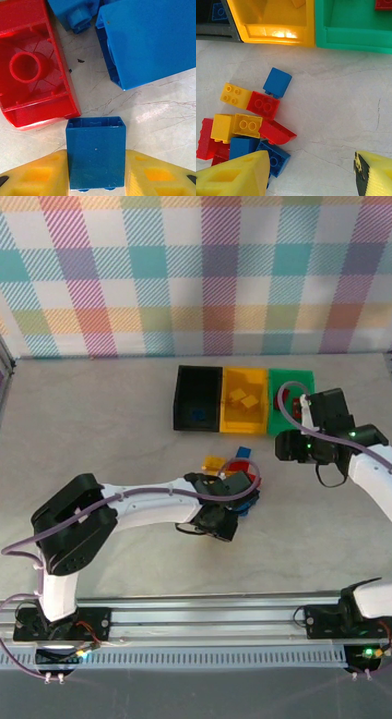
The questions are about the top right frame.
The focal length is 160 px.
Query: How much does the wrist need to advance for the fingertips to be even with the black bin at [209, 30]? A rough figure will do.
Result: About 22 cm.
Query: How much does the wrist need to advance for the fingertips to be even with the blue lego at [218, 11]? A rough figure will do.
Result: About 25 cm.
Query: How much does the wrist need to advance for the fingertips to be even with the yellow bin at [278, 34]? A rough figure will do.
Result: About 18 cm.
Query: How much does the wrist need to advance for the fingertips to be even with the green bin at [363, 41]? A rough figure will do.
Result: About 15 cm.
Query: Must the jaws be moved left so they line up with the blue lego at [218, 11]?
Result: Yes.
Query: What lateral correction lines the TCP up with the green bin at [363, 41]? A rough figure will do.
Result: Right 7 cm.
